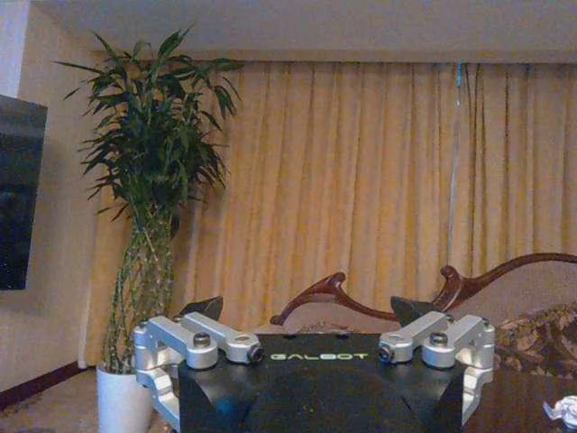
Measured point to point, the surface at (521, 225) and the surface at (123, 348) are 252 cm apart.
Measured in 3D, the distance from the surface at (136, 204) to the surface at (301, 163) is 113 cm.
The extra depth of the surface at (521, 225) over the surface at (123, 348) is 35 cm.
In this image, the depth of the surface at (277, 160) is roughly 249 cm.
